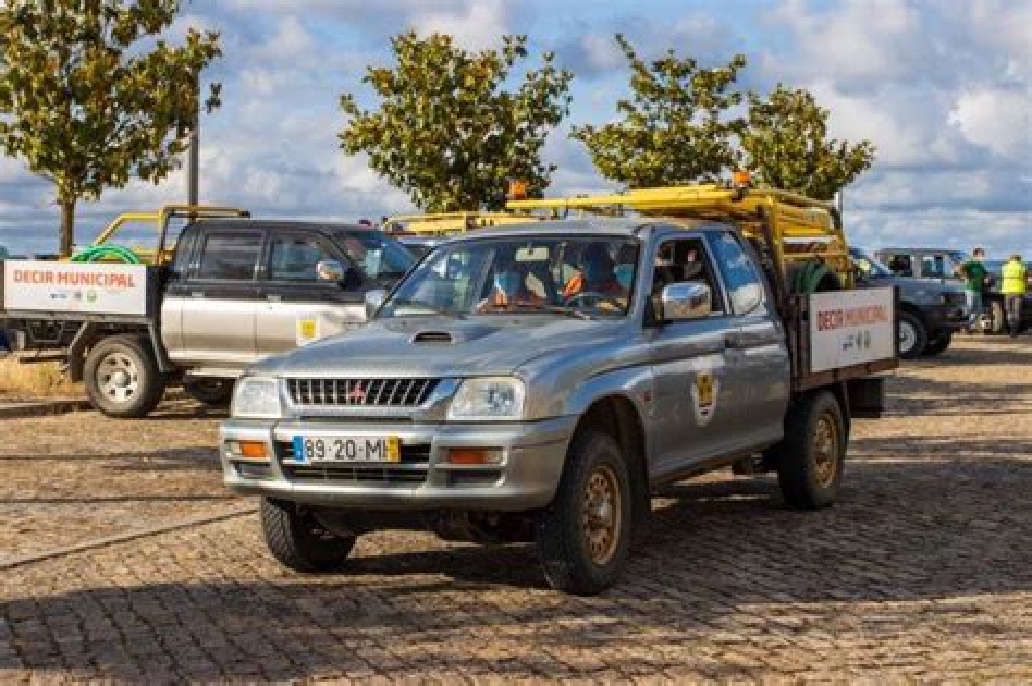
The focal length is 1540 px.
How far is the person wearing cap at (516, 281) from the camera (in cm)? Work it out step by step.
Edge pixels: (480, 301), (546, 301)
Actual span ≈ 34.6 cm
Span in the image = 546 - 480 = 66 px
Distance from the camera = focal length × actual span / span in the image = 1540 × 34.6 / 66 = 807.3 cm
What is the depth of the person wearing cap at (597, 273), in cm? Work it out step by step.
Edge pixels: (562, 290), (625, 290)
Actual span ≈ 33.2 cm
Span in the image = 625 - 562 = 63 px
Distance from the camera = focal length × actual span / span in the image = 1540 × 33.2 / 63 = 811.6 cm
